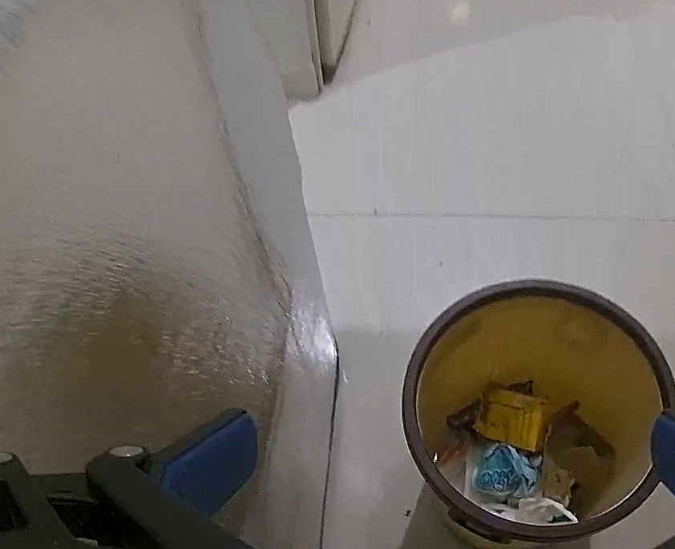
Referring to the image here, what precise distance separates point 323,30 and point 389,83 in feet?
0.574

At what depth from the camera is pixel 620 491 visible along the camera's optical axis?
1.713 feet

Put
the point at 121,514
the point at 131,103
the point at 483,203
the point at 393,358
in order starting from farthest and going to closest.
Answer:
the point at 483,203 > the point at 393,358 > the point at 131,103 > the point at 121,514

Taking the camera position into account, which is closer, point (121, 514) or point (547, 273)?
point (121, 514)

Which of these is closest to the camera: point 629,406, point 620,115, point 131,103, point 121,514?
point 121,514

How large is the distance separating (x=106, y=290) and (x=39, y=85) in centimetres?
7.4

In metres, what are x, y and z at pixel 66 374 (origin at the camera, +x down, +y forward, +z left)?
(0.029, 0.167, 0.083)

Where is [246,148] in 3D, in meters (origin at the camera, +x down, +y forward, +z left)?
(-0.074, 0.349, 0.056)

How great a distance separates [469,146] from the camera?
3.388 feet

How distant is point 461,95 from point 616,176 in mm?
344

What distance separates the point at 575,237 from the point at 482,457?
0.440 meters

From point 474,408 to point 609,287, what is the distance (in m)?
0.324

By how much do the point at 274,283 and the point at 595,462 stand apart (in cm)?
39.9

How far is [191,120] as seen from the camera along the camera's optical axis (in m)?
0.260

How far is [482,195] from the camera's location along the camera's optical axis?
96.4 cm

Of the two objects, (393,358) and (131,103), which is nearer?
(131,103)

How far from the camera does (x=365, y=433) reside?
29.80 inches

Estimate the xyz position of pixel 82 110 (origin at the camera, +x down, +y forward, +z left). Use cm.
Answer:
(-4.9, 16.8, 8.0)

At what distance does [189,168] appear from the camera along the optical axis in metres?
0.263

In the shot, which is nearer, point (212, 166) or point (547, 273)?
point (212, 166)

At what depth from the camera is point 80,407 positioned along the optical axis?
17.4cm

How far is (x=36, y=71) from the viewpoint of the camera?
0.462 feet

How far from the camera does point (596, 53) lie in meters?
1.177
